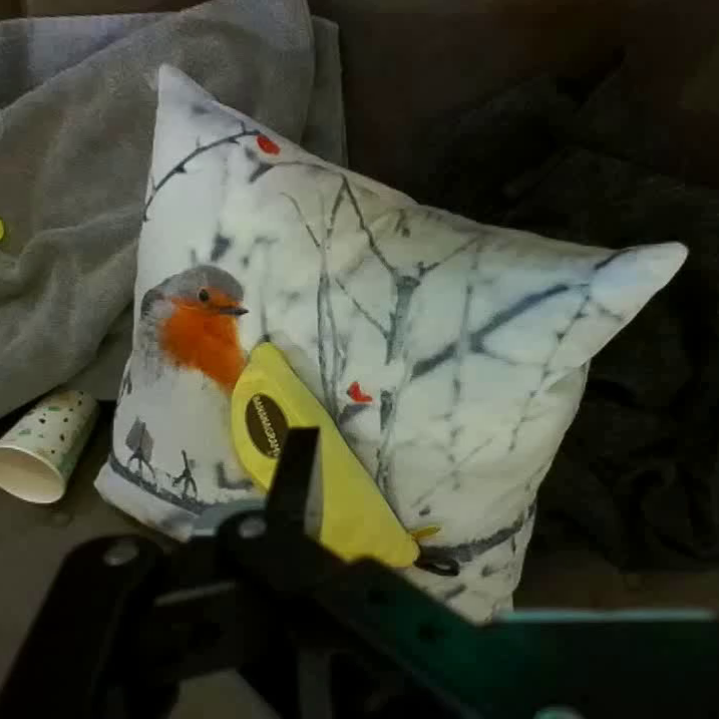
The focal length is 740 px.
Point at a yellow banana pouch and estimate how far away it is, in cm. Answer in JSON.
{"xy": [275, 404], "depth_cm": 55.5}
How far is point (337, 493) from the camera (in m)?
0.550
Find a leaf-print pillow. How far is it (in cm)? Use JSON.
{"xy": [435, 316], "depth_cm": 55.5}
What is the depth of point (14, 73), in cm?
70.1
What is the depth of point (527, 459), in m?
0.567
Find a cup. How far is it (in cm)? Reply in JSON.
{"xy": [30, 459], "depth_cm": 76.6}
